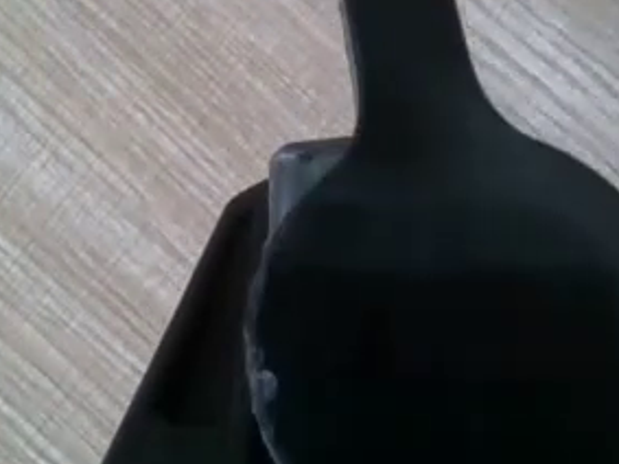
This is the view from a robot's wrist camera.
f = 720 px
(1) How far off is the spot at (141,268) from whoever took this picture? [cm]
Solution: 19.9 centimeters
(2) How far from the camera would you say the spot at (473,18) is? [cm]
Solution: 18.8 centimeters
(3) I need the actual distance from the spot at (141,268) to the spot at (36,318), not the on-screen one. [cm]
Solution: 3.4 centimeters
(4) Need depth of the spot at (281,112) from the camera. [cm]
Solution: 19.4 centimeters
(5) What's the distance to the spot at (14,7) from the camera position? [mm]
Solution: 199 millimeters
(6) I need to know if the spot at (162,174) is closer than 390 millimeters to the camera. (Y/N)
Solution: Y
